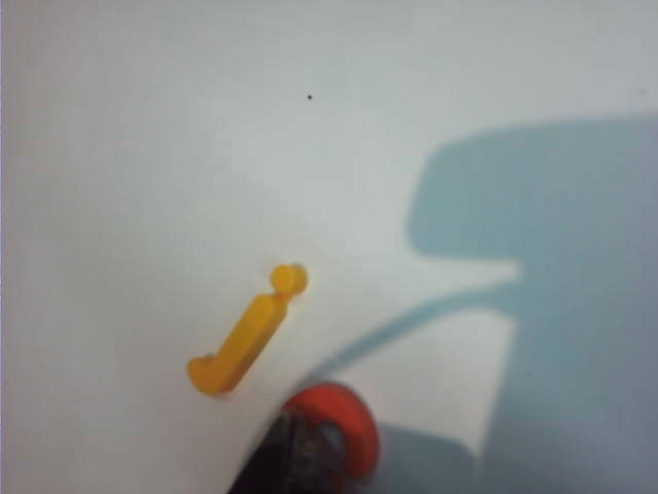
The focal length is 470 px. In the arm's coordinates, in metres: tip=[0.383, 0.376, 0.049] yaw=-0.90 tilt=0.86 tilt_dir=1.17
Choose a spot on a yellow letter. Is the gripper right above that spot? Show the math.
Yellow letter: pixel (245, 333)
Where the gripper would land: (304, 423)
Gap right in the image ≈ -0.018 m
Gap up in the image ≈ 0.019 m
Image right, in the arm's axes = (cos(yaw), sin(yaw)) = (cos(-0.90), sin(-0.90)) = (0.622, -0.783)
Image up, in the arm's axes = (-sin(yaw), cos(yaw)) = (0.783, 0.622)
Move = gap right × image right + gap up × image up = -0.018 × (0.622, -0.783) + 0.019 × (0.783, 0.622) = (0.004, 0.026) m
New position = tip + move = (0.383, 0.376) + (0.004, 0.026) = (0.387, 0.402) m
Length of the move = √(0.004² + 0.026²) = 0.026 m
Lined up (within 0.02 m)? 0.026 ≥ 0.02, so no
